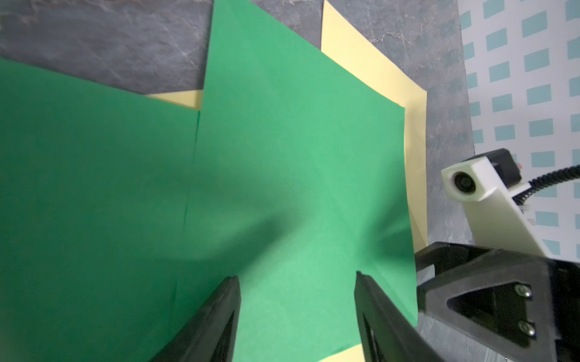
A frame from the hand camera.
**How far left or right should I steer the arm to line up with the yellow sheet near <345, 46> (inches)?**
Looks like 1.6 in right.

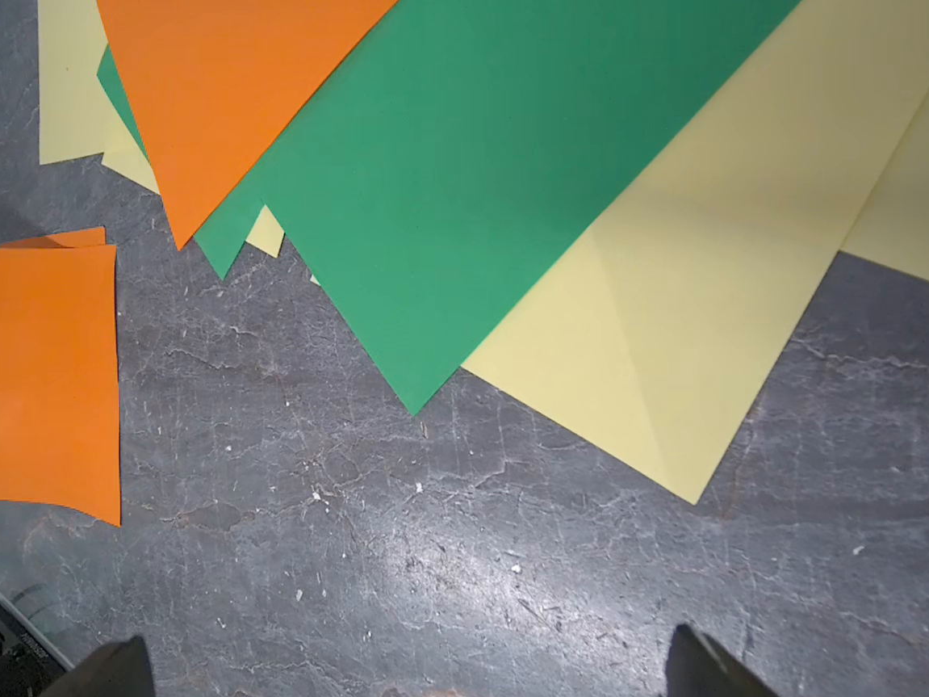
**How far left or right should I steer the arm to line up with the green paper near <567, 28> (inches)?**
Looks like 2.4 in right.

